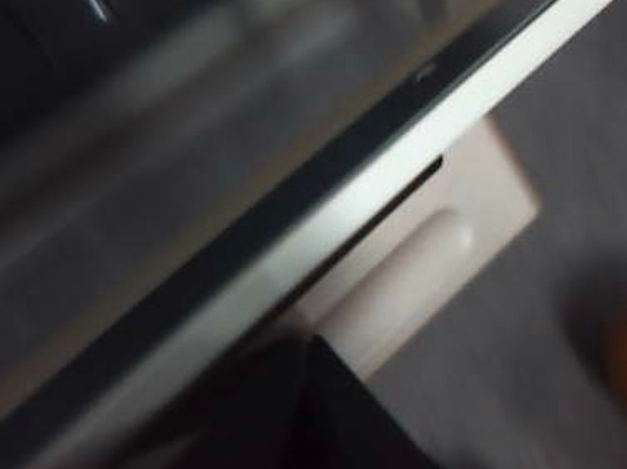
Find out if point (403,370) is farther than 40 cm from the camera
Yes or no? No
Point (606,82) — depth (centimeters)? 33.8 cm
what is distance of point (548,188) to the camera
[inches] 12.8 in
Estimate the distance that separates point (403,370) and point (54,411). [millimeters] 220 mm
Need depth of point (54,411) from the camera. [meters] 0.096 m
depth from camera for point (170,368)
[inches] 3.8 in
